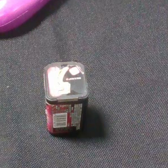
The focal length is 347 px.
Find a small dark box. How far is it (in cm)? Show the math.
Location: (67, 98)
Endpoints: (45, 99), (88, 96)
Size in pixels = √((88 - 45)² + (99 - 96)²) = 43 px
True size ≈ 4.2 cm
Distance = focal length · true size / size in pixels = 347 · 4.2 / 43 = 33.9 cm
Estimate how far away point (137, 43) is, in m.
0.470
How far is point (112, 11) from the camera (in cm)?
50.2
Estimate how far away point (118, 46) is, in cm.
46.7
